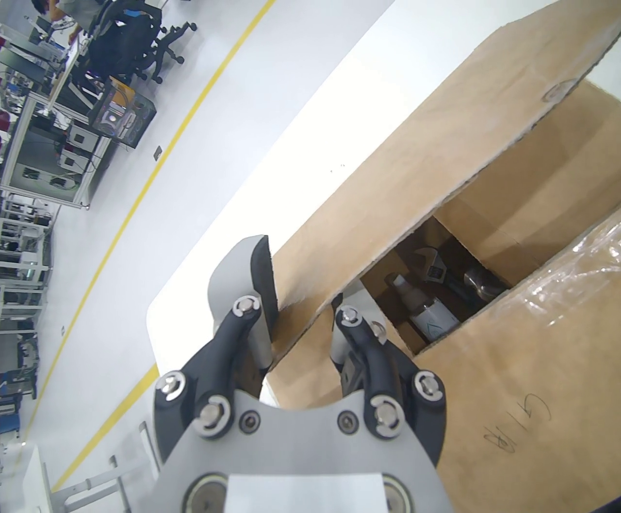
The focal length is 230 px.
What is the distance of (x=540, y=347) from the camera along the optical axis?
10.7 centimetres

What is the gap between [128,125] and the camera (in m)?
2.105

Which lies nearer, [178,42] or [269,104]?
[269,104]

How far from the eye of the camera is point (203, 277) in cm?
52.2

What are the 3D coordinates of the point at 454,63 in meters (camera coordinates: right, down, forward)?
(0.215, -0.274, 0.302)

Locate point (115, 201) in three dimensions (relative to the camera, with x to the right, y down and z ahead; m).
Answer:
(-1.961, -0.593, 2.336)

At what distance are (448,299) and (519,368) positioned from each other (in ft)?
0.557

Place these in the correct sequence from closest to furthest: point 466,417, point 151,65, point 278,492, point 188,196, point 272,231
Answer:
point 278,492, point 466,417, point 272,231, point 188,196, point 151,65

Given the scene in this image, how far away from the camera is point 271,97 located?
53.98 inches

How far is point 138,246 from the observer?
1.957 m

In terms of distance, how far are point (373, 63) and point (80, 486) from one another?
2.207 meters

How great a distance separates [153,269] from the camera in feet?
5.870

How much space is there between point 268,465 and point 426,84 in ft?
1.459

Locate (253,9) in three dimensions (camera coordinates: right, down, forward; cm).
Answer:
(-36.5, -188.0, 161.7)

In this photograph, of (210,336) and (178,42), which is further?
(178,42)

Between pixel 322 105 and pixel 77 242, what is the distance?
149.18 inches

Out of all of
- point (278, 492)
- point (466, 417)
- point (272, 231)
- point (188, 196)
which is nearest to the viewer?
point (278, 492)

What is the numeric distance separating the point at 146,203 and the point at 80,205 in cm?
151.7

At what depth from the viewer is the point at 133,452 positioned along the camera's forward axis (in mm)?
1636

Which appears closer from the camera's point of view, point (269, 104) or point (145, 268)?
point (269, 104)

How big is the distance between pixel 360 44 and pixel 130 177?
2.606 m

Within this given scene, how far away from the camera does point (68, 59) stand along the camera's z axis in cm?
182.3

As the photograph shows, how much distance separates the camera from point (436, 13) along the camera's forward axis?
32.0cm
